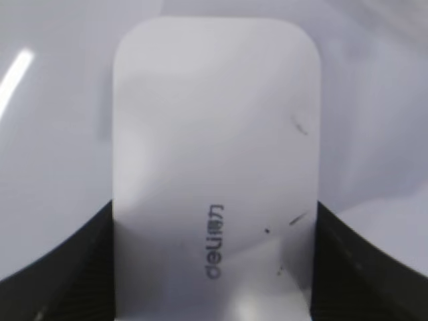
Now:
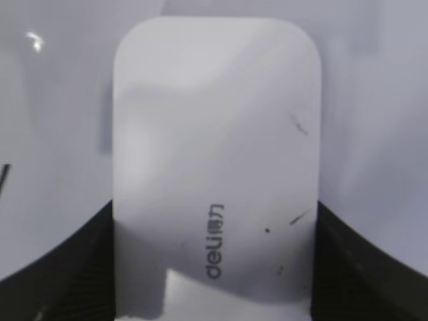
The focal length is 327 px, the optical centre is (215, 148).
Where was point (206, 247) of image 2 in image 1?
moved
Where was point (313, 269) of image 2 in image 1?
on the gripper
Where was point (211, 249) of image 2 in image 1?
moved
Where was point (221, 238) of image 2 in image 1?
moved
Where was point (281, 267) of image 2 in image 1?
moved
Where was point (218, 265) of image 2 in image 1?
moved
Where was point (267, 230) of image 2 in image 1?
moved
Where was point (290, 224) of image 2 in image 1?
moved
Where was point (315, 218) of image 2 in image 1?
on the gripper
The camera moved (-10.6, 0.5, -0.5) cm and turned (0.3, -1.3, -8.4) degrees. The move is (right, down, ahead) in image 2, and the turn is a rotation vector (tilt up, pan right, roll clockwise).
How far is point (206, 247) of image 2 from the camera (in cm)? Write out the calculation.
In image 1: it moved, so can't triangulate
Estimated depth: about 9.7 cm
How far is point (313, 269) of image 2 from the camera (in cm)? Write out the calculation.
In image 1: it moves with the camera, so can't triangulate
Estimated depth: about 9.9 cm
